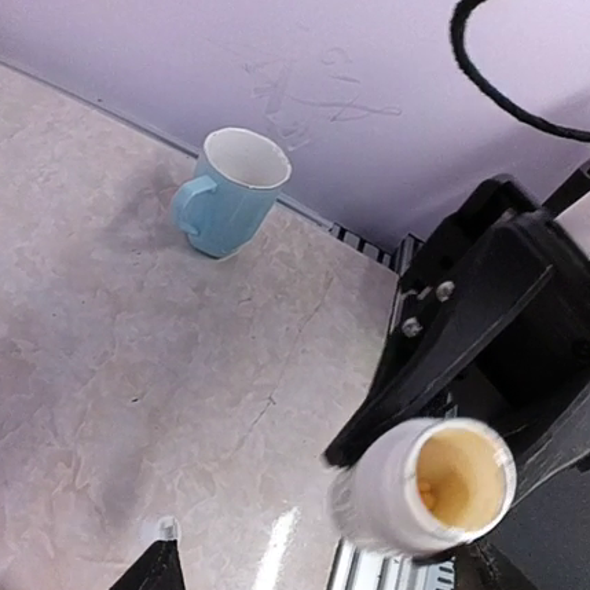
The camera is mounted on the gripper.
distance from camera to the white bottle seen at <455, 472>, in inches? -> 3.5in
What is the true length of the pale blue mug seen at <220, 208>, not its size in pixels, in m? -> 0.127m
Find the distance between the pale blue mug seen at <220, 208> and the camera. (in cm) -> 41.5cm
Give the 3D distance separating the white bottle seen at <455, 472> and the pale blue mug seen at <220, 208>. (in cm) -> 36.7cm
